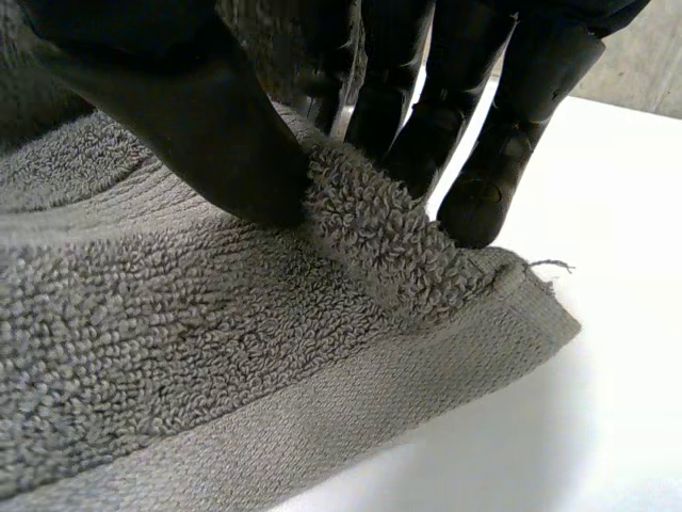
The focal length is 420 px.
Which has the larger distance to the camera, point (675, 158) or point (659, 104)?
point (659, 104)

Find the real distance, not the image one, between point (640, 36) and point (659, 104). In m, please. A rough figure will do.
approximately 0.08 meters

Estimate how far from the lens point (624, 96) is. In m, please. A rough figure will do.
approximately 0.53 meters

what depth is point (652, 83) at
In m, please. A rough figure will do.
approximately 0.51 meters

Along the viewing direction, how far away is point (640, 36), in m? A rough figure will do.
approximately 0.50 meters

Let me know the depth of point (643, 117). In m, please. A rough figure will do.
approximately 0.46 meters

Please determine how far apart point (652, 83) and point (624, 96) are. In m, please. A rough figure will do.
approximately 0.03 meters

